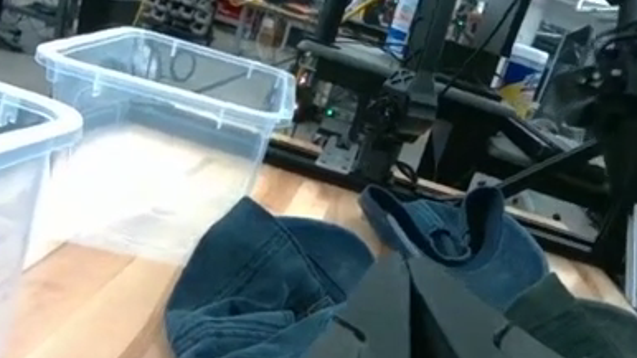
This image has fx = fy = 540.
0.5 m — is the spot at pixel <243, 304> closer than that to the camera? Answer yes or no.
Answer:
Yes
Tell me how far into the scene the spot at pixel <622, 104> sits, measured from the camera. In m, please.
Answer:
~0.528 m
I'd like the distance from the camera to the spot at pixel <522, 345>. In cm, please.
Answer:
~6.7 cm
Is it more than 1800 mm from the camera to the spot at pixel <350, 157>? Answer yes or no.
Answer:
No
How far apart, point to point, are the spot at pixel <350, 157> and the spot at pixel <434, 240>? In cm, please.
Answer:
~22.5 cm
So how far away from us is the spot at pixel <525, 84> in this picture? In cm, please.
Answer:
~121.8 cm
